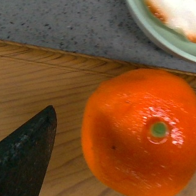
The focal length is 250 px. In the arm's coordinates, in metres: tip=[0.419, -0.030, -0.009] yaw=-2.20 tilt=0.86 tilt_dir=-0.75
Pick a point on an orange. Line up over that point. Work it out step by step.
Orange: at (146, 132)
Where the gripper would land: (151, 119)
Error right in the picture ≈ -0.003 m
Error up in the picture ≈ -0.006 m
Picture right, in the arm's axes = (cos(yaw), sin(yaw)) = (cos(-2.20), sin(-2.20)) = (-0.589, -0.808)
Picture up, in the arm's axes = (-sin(yaw), cos(yaw)) = (0.808, -0.589)
Move = error right × picture right + error up × picture up = -0.003 × (-0.589, -0.808) + (-0.006) × (0.808, -0.589) = (-0.003, 0.006) m
New position = tip + move = (0.419, -0.030) + (-0.003, 0.006) = (0.416, -0.024) m
Length of the move = √((-0.003)² + 0.006²) = 0.007 m
Lined up before moving (within 0.02 m)? 0.007 < 0.02, so yes
